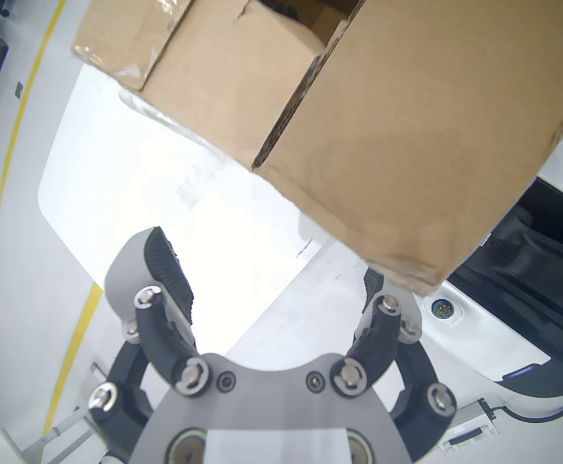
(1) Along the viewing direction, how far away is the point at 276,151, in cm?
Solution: The point at 276,151 sits about 14 cm away.
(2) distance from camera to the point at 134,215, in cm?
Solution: That's 39 cm.
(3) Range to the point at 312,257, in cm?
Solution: 30 cm from the camera.
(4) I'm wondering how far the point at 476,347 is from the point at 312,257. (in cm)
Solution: Around 54 cm, point to point.
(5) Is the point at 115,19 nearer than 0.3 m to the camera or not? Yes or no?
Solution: Yes
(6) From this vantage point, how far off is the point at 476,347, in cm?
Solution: The point at 476,347 sits about 48 cm away.
